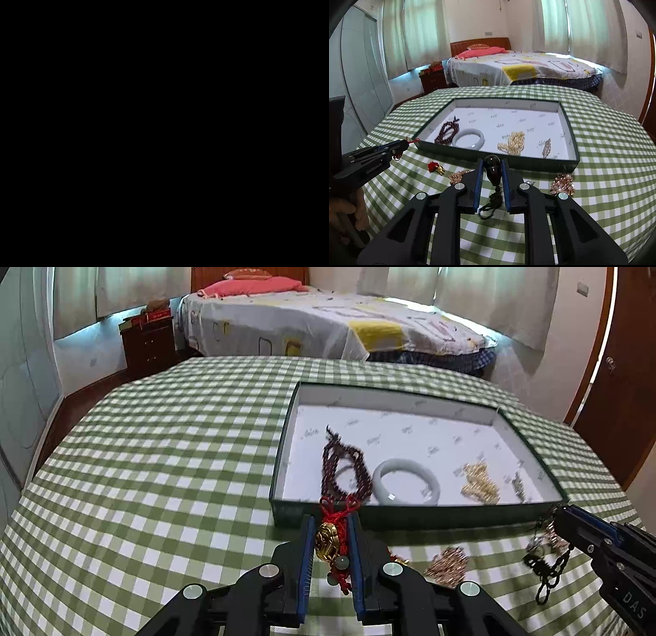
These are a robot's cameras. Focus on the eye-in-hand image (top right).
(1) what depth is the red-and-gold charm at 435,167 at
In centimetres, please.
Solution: 20.8 centimetres
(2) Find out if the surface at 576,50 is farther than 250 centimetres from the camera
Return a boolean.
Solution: false
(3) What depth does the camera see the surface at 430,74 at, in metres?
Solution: 1.827 metres
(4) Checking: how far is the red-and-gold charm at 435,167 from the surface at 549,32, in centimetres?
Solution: 216.8 centimetres
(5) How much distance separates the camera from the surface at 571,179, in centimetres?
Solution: 15.7 centimetres
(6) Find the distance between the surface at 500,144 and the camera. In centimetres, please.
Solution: 24.4 centimetres
